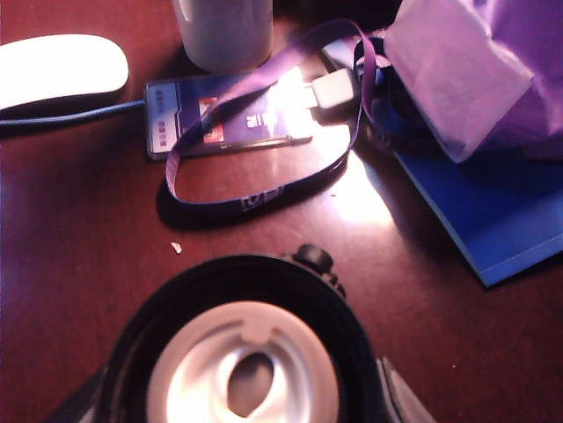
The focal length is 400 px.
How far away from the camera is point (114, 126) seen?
10.32 inches

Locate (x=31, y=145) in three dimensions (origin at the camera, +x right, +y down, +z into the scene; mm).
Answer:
(-161, -41, 253)

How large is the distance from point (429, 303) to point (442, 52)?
0.424 feet

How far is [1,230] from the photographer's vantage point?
8.83 inches

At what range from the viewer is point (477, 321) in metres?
0.202

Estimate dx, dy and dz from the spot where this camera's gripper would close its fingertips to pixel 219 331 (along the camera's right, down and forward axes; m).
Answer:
(-0.007, -0.009, -0.003)

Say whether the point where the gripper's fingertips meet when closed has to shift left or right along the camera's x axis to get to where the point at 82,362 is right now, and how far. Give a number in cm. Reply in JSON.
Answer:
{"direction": "left", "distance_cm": 8.8}

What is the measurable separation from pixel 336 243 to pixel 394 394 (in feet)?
0.453

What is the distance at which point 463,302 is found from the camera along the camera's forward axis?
0.207 m

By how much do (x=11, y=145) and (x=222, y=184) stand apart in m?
0.137

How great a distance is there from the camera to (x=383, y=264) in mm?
217

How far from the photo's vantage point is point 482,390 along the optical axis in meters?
0.186

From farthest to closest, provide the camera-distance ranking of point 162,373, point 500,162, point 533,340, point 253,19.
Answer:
point 253,19
point 500,162
point 533,340
point 162,373

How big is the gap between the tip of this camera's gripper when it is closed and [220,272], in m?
0.023

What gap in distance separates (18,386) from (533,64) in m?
0.282

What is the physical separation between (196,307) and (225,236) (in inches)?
5.03

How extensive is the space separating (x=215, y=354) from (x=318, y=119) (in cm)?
20.1

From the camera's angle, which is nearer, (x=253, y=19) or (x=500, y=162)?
(x=500, y=162)

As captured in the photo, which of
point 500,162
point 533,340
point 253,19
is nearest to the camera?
point 533,340

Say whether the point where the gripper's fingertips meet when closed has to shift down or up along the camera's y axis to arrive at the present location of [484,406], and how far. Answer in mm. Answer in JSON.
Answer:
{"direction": "down", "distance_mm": 52}

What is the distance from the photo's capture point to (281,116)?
263mm

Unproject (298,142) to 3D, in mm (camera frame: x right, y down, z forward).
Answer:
(8, -43, 256)

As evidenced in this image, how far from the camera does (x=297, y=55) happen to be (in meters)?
0.281

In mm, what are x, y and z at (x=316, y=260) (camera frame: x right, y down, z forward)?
(8, 13, 104)

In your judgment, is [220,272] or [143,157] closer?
[220,272]

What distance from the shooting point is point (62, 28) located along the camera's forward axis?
0.309 m

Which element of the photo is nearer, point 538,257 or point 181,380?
point 181,380
